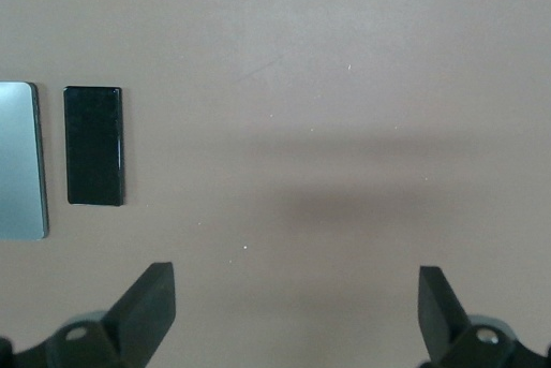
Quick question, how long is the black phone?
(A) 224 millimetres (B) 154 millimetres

(B) 154 millimetres

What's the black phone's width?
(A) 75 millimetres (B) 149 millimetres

(A) 75 millimetres

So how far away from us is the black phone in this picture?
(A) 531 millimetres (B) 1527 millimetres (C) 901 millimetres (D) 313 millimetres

(A) 531 millimetres

